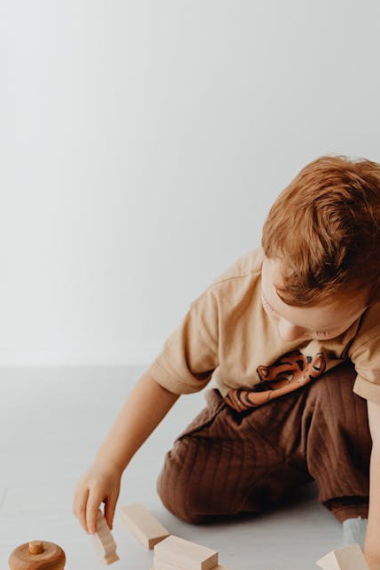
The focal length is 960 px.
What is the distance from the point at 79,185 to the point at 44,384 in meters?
0.32

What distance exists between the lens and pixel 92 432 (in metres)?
1.33

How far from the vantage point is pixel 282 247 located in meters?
0.81

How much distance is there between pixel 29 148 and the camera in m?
1.54

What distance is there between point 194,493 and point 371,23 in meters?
0.81

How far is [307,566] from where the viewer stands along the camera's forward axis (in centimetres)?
98

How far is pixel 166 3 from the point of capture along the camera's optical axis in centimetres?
148

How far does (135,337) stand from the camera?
1619mm

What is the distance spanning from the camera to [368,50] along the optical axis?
4.93 feet

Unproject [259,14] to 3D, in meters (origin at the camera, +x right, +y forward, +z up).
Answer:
(0.11, 1.49, 0.41)

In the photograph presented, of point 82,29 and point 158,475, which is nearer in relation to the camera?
point 158,475

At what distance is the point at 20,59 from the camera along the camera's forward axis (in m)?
1.51

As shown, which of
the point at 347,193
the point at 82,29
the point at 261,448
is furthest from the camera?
the point at 82,29

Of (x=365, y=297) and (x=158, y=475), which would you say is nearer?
(x=365, y=297)

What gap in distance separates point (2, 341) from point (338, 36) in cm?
73

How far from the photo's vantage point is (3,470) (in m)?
1.21

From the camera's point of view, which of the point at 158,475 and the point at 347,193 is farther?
the point at 158,475

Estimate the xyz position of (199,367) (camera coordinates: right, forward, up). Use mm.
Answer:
(10, 1011, -87)

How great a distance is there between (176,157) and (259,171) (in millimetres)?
133

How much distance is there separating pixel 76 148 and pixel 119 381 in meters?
0.37

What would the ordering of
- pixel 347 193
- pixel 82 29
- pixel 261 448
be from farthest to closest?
pixel 82 29 > pixel 261 448 > pixel 347 193

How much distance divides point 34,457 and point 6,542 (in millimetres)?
218

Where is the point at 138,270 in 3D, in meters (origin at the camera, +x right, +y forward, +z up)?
(-0.08, 1.59, 0.02)
